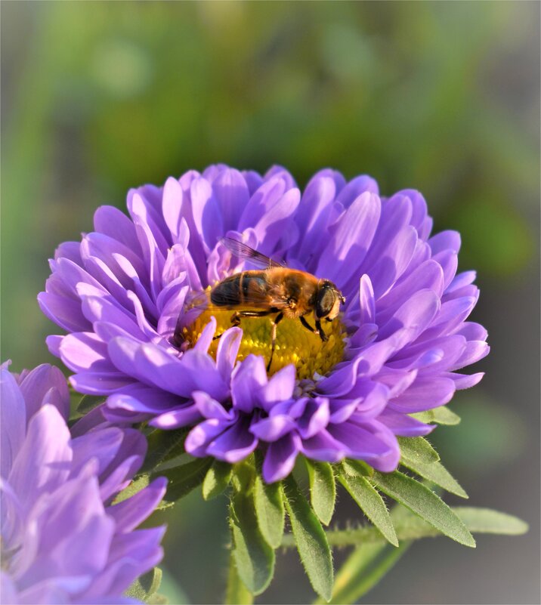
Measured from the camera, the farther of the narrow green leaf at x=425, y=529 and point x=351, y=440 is the narrow green leaf at x=425, y=529.
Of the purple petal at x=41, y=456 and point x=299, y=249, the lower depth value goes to the purple petal at x=41, y=456.
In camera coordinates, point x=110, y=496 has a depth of 121 mm.
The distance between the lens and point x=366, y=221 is 148 mm.
